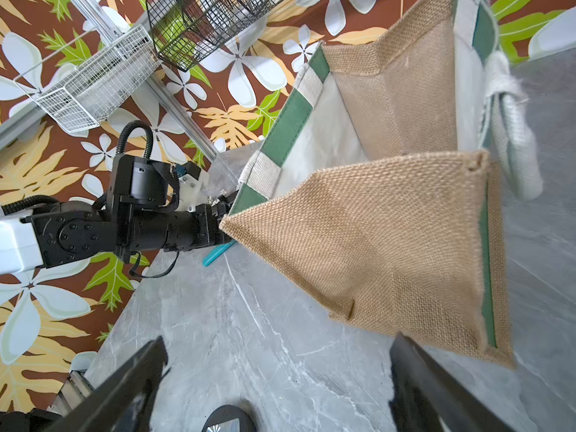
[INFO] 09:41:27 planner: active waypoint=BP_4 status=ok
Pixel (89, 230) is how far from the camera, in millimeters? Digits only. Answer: 274
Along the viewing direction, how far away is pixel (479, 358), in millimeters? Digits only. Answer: 250
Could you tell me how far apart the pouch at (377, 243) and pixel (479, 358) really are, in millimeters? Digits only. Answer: 153
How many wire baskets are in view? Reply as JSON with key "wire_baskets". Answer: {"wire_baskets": 2}
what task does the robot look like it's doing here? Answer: It seems to be handling an open burlap bag, possibly holding it open.
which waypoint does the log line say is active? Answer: BP_4
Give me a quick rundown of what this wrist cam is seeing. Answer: An open burlap bag with green and white striped sides sits on a grey marbled surface, with a black and white robot arm reaching to its edge. Wire baskets hang at the top left in front of a brown wall with a large flower and leaf pattern. Dark gripper fingers show along the bottom of the frame.
